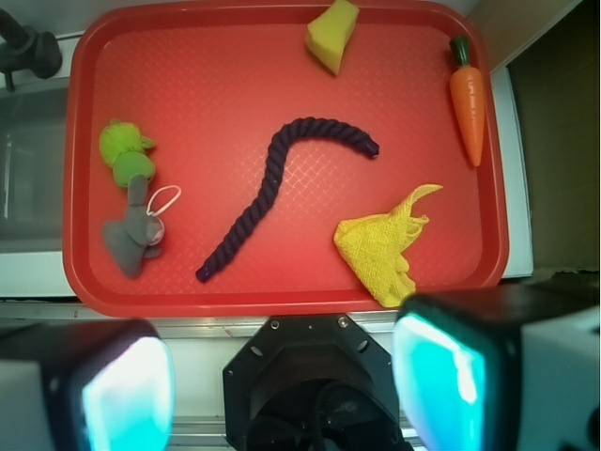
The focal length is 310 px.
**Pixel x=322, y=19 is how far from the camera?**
27.2cm

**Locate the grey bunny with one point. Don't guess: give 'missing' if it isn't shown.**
x=131, y=235

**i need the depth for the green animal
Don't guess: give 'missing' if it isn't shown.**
26.0cm

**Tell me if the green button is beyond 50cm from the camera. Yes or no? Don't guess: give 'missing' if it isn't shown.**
missing

